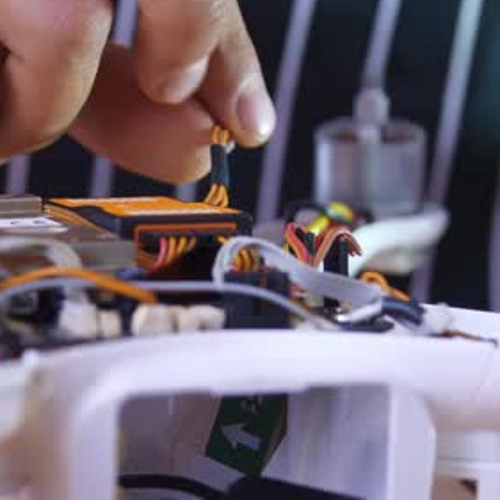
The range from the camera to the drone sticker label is 0.448 m.
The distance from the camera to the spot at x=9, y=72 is 0.613 m.
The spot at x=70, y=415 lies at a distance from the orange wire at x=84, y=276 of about 0.034 m.
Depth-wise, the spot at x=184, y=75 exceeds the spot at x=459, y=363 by 0.213 m.
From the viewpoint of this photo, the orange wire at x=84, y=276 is 0.390 m away.
